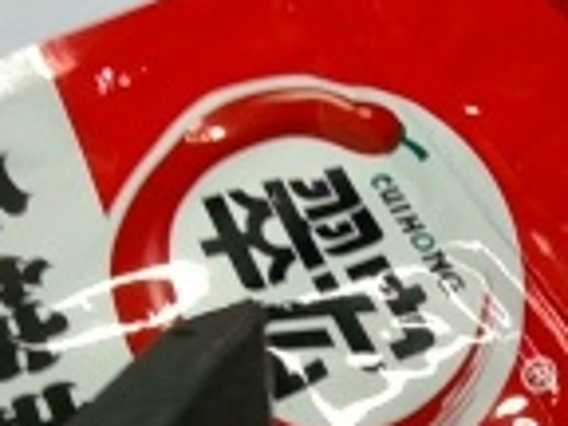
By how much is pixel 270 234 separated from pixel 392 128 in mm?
28

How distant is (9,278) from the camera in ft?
0.50

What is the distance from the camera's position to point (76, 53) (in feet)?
0.62

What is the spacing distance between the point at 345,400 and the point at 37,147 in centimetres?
8.1

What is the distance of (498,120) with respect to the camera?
0.459 ft

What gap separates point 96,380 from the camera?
0.14 m

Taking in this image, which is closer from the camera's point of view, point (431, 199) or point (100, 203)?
point (431, 199)

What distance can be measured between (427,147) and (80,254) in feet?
0.20

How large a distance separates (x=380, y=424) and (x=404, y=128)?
5.4cm

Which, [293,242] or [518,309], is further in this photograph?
[293,242]

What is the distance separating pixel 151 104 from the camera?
0.17 m

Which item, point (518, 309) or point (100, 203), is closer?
point (518, 309)

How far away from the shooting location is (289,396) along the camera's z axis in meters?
0.12

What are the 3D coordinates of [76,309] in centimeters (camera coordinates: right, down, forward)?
(-3.1, 1.6, 14.6)

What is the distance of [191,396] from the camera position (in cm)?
7.6

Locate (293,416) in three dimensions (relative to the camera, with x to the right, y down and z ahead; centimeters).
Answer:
(0.2, 2.9, 12.2)

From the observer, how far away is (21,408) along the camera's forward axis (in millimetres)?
135

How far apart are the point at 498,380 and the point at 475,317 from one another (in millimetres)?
11

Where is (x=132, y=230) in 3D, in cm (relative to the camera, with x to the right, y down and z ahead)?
(-2.4, 0.3, 15.3)

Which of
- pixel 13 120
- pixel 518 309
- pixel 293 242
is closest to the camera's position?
pixel 518 309

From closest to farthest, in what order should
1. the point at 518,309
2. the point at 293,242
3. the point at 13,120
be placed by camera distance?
the point at 518,309, the point at 293,242, the point at 13,120

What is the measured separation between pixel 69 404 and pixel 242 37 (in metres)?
0.08

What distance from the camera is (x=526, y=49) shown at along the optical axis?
0.476ft
